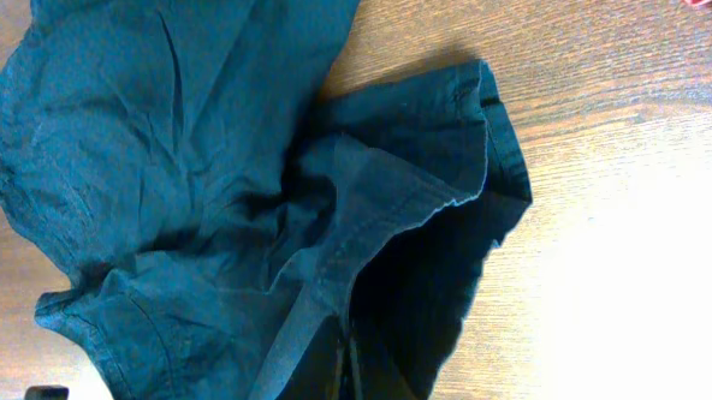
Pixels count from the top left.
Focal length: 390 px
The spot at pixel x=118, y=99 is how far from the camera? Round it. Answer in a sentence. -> The spot at pixel x=118, y=99 appears at a camera distance of 0.33 meters.
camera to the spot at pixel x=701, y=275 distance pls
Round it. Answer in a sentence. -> The distance from the camera to the spot at pixel x=701, y=275 is 0.23 meters.
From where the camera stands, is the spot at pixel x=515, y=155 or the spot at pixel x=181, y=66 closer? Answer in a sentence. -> Of the spot at pixel x=515, y=155 and the spot at pixel x=181, y=66, the camera is closer to the spot at pixel x=515, y=155.
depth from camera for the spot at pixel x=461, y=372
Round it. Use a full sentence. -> The distance between the camera and the spot at pixel x=461, y=372 comes out to 0.30 meters.
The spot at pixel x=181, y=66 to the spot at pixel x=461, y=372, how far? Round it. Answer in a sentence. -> The estimated distance from the spot at pixel x=461, y=372 to the spot at pixel x=181, y=66 is 0.33 meters.
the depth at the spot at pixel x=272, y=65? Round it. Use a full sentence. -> The distance between the camera and the spot at pixel x=272, y=65 comes out to 0.29 meters.
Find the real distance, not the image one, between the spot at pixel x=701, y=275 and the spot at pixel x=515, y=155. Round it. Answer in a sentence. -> The vector from the spot at pixel x=701, y=275 to the spot at pixel x=515, y=155 has a length of 0.13 meters.
